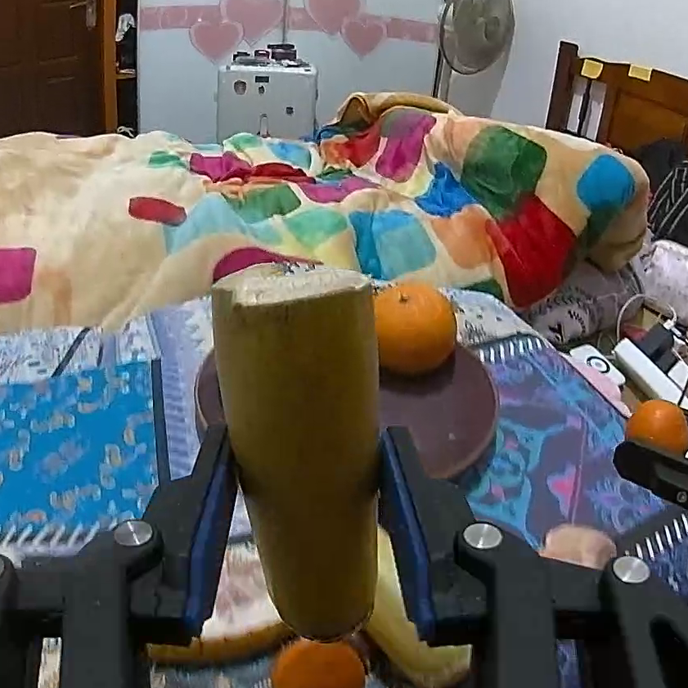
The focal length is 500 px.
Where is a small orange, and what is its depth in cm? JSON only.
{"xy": [415, 318], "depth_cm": 33.0}
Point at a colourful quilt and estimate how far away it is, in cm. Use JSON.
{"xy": [38, 229], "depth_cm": 57.7}
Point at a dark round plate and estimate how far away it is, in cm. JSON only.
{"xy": [447, 406], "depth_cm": 32.1}
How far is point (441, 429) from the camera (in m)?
0.303
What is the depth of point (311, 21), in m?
1.882
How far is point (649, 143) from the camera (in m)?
1.203
